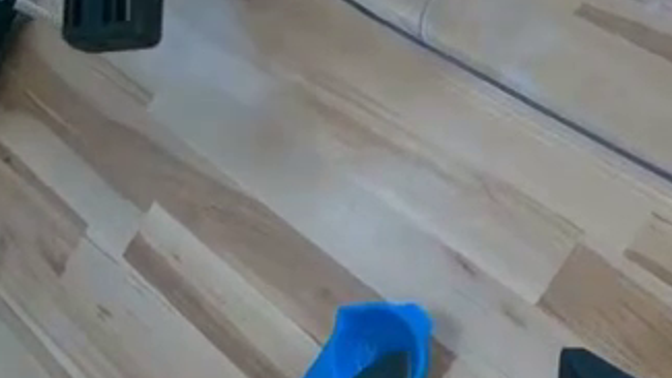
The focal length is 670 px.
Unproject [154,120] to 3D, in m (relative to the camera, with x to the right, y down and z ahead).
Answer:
(-0.120, -0.044, 0.479)

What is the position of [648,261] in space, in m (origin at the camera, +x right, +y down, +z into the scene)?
(0.146, 0.033, 0.296)

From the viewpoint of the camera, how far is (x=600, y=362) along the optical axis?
0.298 ft

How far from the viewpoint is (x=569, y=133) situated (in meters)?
0.330

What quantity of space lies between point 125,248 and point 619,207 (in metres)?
0.319

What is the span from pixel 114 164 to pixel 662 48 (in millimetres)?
358

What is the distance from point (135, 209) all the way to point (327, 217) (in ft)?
0.493

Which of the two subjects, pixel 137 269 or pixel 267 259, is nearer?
pixel 267 259

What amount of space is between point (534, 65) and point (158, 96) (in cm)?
25.9

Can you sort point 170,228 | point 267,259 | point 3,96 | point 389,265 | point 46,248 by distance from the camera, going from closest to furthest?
point 389,265 → point 267,259 → point 170,228 → point 46,248 → point 3,96

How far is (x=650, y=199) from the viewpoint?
0.302 meters

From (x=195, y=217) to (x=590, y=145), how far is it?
24.8 centimetres

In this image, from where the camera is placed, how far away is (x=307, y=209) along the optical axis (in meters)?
0.401

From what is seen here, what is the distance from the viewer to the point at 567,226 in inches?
12.59

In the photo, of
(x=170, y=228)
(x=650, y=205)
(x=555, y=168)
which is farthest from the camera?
(x=170, y=228)

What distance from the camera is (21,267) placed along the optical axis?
517 mm

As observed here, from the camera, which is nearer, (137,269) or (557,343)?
(557,343)

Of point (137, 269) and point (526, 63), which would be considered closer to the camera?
point (526, 63)

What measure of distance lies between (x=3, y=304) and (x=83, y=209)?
0.329 feet

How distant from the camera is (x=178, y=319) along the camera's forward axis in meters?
0.432

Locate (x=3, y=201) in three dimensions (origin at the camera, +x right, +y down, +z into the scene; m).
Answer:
(-0.247, 0.012, 0.543)

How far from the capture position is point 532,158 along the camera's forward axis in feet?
1.106

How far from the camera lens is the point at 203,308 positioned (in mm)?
424
